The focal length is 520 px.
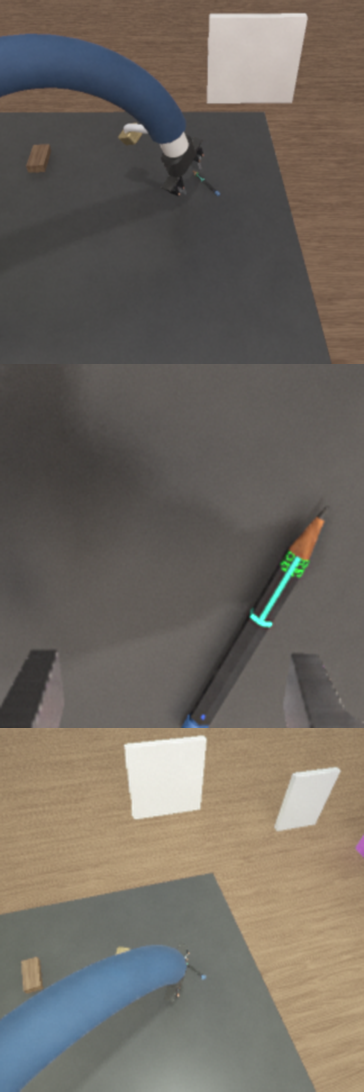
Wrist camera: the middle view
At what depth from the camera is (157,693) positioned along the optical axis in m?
0.173

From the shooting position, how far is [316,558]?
166 mm

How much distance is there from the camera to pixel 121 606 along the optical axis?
0.147m

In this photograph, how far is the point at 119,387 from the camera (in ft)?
0.367

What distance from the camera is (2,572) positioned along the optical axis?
12.7 cm

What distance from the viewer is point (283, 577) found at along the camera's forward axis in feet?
0.509

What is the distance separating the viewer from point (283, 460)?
0.456 feet

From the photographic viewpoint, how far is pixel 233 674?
0.557ft
